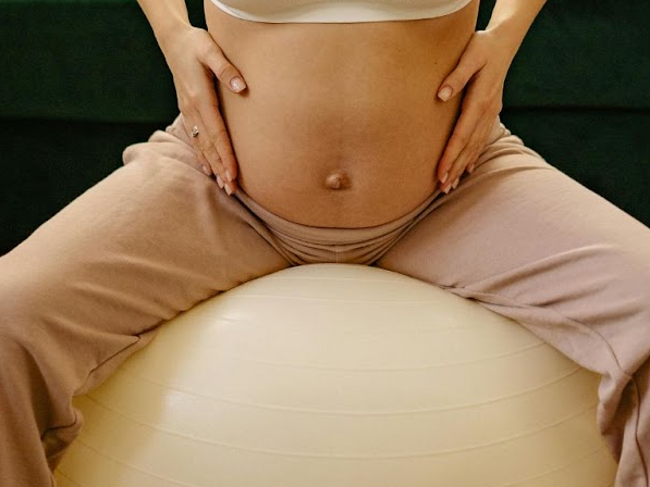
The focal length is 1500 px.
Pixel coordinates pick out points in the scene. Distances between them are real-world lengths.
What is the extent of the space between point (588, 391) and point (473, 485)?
17 centimetres

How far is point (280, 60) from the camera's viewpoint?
5.15 feet

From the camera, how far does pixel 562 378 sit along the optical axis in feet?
5.03

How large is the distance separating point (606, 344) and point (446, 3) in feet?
1.27

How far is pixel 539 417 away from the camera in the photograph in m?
1.50

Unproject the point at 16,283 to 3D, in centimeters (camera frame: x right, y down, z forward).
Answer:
(-30, 4, 145)

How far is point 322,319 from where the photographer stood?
153 cm

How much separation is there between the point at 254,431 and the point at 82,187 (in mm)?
1081

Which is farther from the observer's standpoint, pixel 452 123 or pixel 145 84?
pixel 145 84

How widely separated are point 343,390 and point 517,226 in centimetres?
27

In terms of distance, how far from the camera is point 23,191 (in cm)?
245

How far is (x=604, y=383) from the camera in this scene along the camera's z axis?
4.85 ft

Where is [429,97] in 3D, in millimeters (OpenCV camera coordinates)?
(112, -156, 1597)

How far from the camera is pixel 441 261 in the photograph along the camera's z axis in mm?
1623

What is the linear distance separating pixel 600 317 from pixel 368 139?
1.01 feet

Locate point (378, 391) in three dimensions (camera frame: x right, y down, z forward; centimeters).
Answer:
(5, 14, 147)

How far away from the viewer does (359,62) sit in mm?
1554

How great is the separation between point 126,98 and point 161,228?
31.9 inches

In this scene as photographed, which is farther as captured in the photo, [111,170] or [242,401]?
[111,170]

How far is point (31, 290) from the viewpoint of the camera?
57.2 inches

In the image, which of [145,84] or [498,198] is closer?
[498,198]
